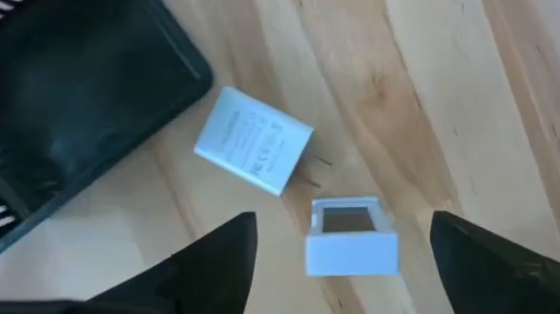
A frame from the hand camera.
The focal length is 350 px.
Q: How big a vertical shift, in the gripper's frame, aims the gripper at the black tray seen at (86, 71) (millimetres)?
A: Up 39 mm
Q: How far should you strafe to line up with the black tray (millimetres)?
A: Left 127 mm
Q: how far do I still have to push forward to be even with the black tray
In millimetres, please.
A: 88 mm
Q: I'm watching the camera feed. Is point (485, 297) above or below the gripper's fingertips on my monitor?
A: Below
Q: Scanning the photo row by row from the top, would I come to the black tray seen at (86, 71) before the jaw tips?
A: Yes
